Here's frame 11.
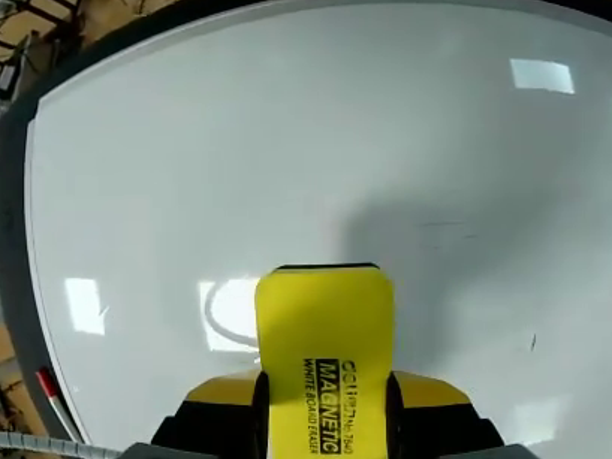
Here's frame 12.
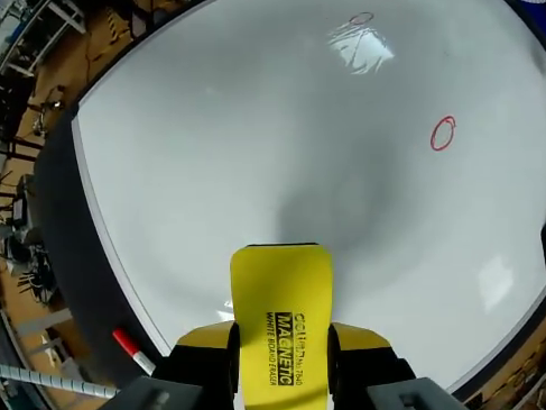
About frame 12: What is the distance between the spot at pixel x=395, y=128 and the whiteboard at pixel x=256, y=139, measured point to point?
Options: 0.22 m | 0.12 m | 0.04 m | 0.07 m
0.12 m
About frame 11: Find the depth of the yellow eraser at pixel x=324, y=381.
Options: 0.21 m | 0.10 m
0.10 m
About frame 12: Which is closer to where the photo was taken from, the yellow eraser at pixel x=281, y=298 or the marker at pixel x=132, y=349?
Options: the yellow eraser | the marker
the yellow eraser
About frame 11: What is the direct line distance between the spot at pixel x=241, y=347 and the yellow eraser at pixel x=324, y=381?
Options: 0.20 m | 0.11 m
0.11 m
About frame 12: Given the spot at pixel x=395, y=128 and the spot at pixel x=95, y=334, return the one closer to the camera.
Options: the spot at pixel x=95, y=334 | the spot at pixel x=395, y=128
the spot at pixel x=395, y=128
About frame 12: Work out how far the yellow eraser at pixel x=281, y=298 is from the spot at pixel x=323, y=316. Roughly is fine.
0.02 m.
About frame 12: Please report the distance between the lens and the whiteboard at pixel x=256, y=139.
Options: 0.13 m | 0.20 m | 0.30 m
0.20 m
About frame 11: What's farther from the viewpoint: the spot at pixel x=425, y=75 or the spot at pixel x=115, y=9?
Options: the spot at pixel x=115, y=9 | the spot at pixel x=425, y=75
the spot at pixel x=115, y=9
